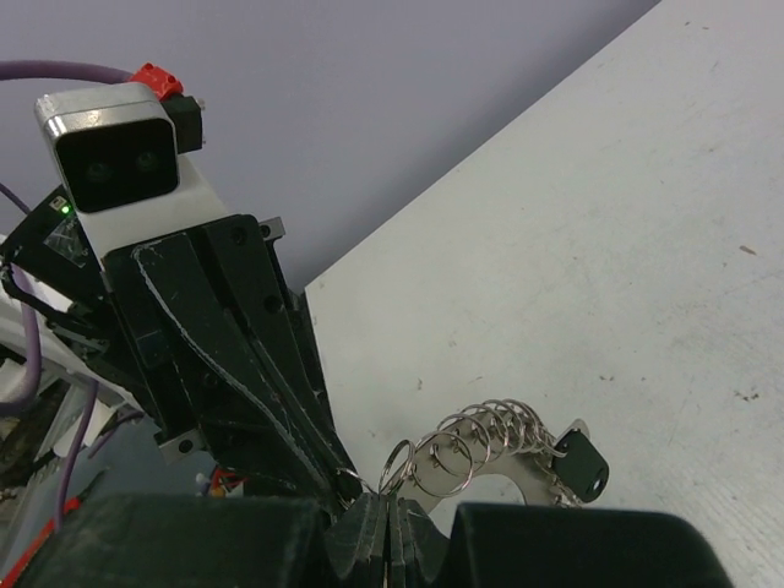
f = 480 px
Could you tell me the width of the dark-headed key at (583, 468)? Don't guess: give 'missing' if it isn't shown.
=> 2.4 centimetres
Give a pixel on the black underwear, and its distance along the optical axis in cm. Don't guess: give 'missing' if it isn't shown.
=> missing
